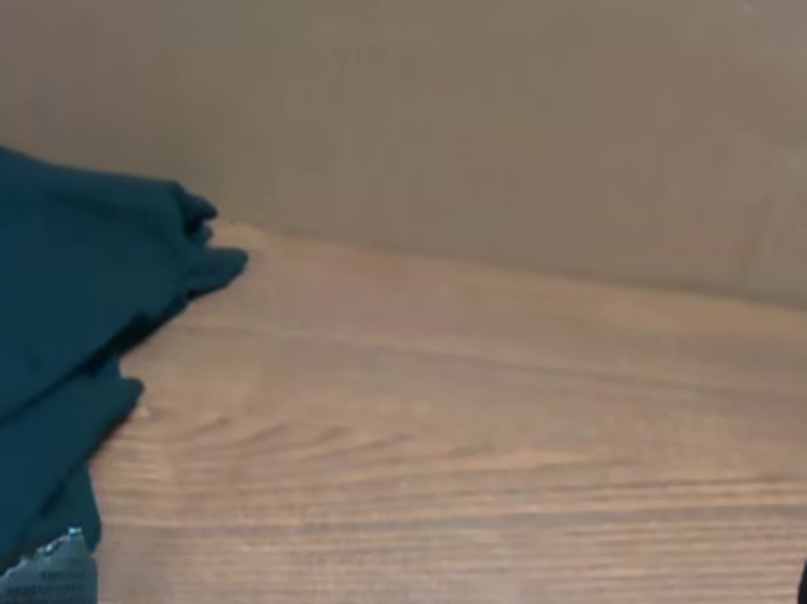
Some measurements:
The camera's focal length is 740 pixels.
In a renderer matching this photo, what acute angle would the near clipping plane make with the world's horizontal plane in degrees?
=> 62 degrees
